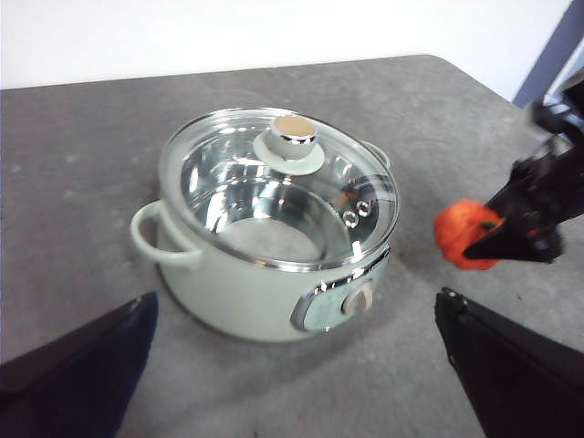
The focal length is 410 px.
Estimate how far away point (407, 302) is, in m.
0.510
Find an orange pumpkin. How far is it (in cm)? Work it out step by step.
Pixel: (465, 221)
Endpoints: (466, 268), (469, 200)
Size in the image = sqrt((469 - 466)^2 + (268 - 200)^2) = 68 px
Real size ≈ 7.8 cm
Distance from the camera = focal length * real size / size in the image = 410 * 7.8 / 68 = 47.0 cm
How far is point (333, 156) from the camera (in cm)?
49.5
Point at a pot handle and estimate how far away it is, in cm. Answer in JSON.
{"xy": [181, 259], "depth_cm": 34.5}
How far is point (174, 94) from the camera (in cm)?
74.0
